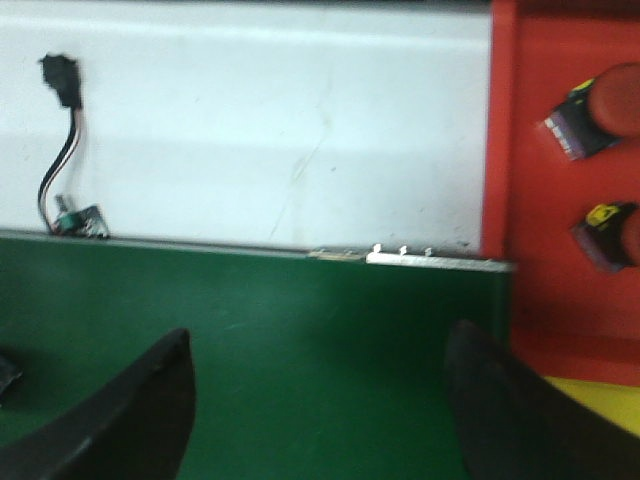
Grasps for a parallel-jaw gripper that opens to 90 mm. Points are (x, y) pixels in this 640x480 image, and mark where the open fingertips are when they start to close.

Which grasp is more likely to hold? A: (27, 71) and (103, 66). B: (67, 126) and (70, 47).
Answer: A

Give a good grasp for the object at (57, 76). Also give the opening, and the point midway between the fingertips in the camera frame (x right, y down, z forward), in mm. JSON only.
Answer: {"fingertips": [[33, 102], [103, 70]], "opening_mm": 58, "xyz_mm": [-179, -102, 358]}

